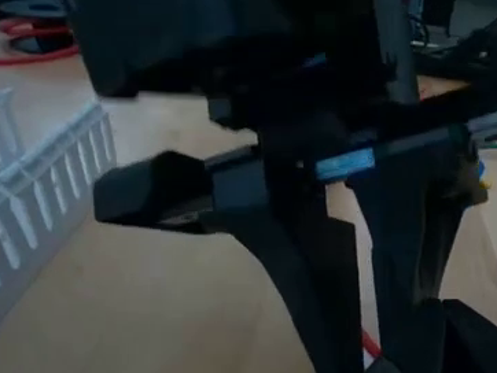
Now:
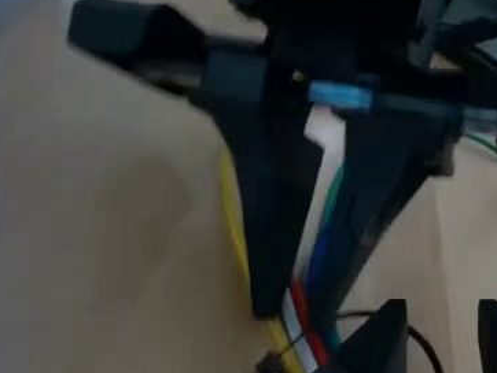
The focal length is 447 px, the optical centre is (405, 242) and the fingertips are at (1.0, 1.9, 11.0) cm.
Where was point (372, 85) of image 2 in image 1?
[371, 141]
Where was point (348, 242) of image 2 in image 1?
[404, 305]
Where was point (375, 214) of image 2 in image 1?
[418, 265]
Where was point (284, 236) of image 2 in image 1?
[339, 322]
